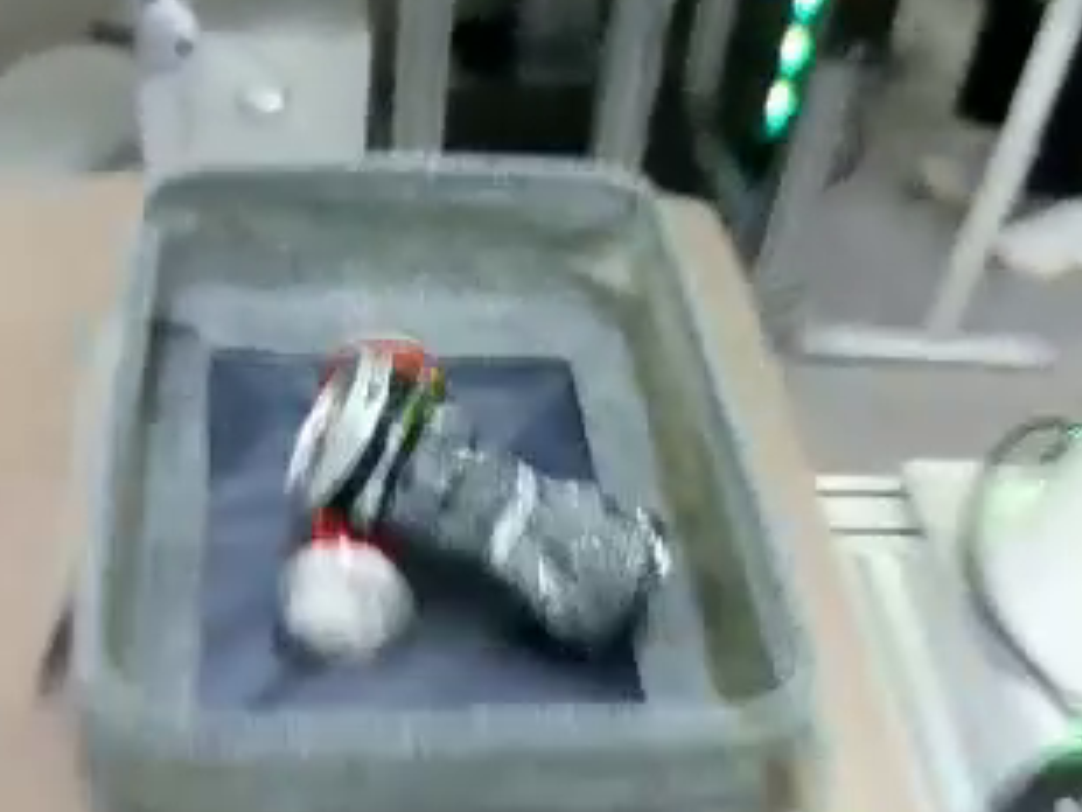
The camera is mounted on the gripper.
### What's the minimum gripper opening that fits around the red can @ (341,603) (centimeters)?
roughly 4.4 cm

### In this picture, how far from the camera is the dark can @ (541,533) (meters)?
roughly 0.439 m

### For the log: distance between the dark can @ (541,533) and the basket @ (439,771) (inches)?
roughly 4.6 in

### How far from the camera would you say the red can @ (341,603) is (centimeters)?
roughly 42.3 cm

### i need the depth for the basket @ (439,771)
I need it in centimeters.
roughly 35.1 cm

